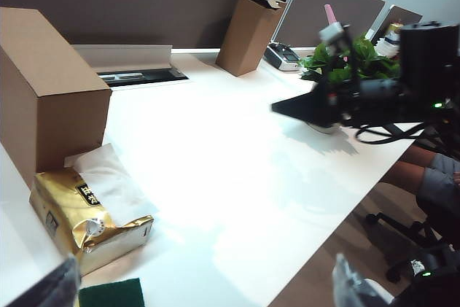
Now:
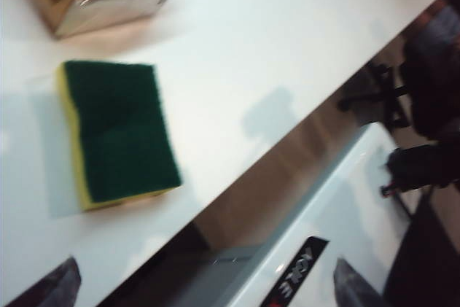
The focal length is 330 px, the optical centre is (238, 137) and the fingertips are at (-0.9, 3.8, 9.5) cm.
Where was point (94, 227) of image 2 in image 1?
out of view
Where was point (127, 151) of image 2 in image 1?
out of view
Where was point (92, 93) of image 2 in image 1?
out of view
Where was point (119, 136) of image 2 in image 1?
out of view
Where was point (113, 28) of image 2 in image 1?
[115, 261]
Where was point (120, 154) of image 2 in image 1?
out of view
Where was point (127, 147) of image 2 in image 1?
out of view
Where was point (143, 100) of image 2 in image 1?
[131, 305]
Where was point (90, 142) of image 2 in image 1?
out of view
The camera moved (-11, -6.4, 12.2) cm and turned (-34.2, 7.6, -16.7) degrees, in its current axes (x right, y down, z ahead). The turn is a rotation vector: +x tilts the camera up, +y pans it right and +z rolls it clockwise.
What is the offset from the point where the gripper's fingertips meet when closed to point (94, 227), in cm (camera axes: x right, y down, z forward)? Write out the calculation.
In image 1: out of view, so can't triangulate
Estimated depth ~ 24.2 cm
Right of the camera = (x - centre x) * depth / focal length = (94 - 238) * 24.2 / 330 = -10.6 cm
Down from the camera = (y - centre y) * depth / focal length = (227 - 137) * 24.2 / 330 = 6.6 cm
Offset = (right, down, depth) - fingertips = (-10.6, 6.6, 24.2) - (-0.9, 3.8, 9.5) = (-9.7, 2.8, 14.7) cm
Between the fingers? no
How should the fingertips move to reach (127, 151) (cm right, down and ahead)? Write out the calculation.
In image 1: out of view, so can't triangulate
Estimated depth ~ 23.9 cm
Right of the camera = (x - centre x) * depth / focal length = (127 - 238) * 23.9 / 330 = -8.0 cm
Down from the camera = (y - centre y) * depth / focal length = (151 - 137) * 23.9 / 330 = 1.0 cm
Offset = (right, down, depth) - fingertips = (-8.0, 1.0, 23.9) - (-0.9, 3.8, 9.5) = (-7.1, -2.8, 14.4) cm
Between the fingers? no
